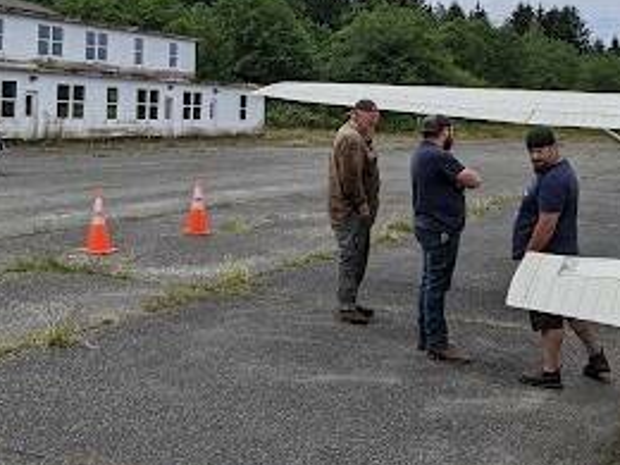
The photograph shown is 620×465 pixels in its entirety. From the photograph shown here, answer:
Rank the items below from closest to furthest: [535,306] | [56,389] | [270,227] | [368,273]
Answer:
[535,306], [56,389], [368,273], [270,227]

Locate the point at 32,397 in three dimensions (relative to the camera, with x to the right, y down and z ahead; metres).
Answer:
(-1.63, 0.95, 6.15)

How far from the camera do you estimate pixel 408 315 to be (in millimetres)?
9055

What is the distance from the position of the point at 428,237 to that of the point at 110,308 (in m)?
2.79

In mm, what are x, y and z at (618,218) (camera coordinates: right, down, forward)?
(5233, -308, 18940)

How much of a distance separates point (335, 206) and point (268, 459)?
3.23 meters

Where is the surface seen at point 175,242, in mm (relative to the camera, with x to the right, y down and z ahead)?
(-1687, 103, 12982)

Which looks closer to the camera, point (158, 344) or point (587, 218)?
point (158, 344)

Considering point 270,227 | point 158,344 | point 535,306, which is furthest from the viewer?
point 270,227

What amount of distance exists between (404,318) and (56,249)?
4673 mm

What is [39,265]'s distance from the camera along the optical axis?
10487mm

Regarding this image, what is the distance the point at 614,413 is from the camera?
6629 mm

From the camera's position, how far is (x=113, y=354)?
7241 millimetres

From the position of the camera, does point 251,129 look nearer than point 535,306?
No

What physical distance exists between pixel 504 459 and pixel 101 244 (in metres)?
6.97

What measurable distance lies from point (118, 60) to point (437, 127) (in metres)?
40.3

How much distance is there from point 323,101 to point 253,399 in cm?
488

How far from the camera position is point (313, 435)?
5776mm

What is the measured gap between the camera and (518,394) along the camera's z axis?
688 cm

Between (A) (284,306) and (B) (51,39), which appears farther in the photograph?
(B) (51,39)

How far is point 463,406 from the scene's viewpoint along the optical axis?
6528 millimetres

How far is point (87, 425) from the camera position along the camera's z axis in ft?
18.7

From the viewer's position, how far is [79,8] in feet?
217
